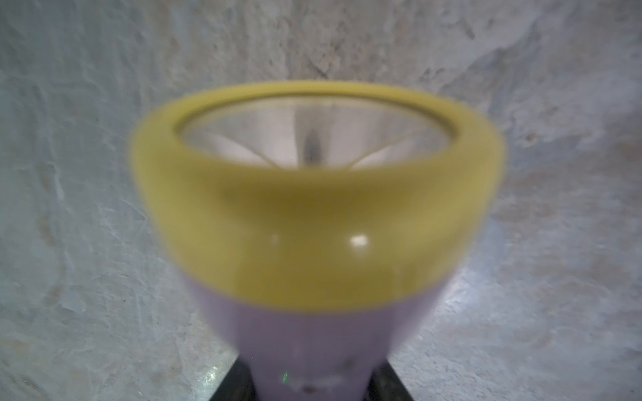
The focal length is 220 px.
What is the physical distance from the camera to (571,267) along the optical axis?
0.080 meters

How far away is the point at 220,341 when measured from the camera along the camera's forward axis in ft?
0.382

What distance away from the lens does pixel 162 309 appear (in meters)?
0.114

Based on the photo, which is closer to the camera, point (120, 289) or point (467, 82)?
point (467, 82)

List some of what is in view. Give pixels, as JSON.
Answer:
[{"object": "held flashlight", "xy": [312, 333]}]

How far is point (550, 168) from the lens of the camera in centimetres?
6.8

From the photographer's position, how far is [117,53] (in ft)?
0.230

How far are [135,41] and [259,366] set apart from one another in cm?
9.9

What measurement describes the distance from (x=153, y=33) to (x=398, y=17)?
0.070 m

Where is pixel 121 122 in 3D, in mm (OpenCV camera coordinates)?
(-67, -29, 79)

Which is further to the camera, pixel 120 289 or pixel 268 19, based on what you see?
pixel 120 289

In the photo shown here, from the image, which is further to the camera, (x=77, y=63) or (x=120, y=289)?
(x=120, y=289)

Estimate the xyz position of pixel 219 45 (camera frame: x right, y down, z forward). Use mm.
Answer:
(-27, -46, 66)

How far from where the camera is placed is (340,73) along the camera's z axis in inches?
2.60

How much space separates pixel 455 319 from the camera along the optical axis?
95 millimetres

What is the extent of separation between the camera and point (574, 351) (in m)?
0.094

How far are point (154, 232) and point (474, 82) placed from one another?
124mm
